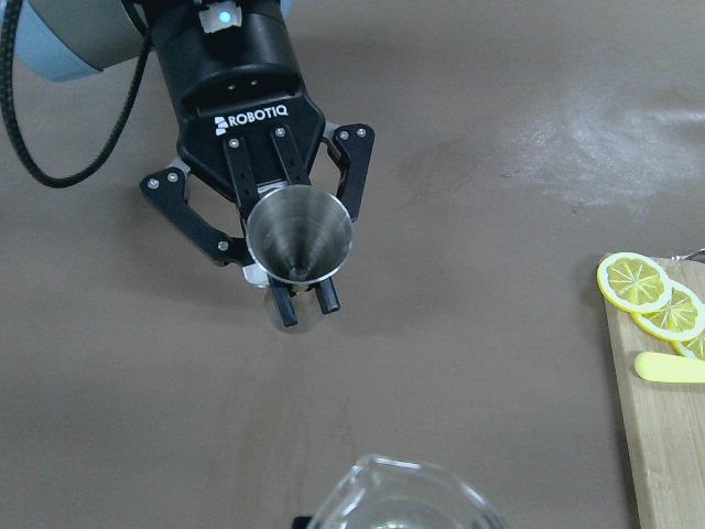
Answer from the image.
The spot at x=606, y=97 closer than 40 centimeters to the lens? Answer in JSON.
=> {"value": false}
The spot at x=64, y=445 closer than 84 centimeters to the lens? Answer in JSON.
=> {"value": true}
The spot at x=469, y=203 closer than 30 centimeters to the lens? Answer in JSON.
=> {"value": false}
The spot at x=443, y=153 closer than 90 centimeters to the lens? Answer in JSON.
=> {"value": true}
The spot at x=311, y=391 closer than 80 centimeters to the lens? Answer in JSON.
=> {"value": true}
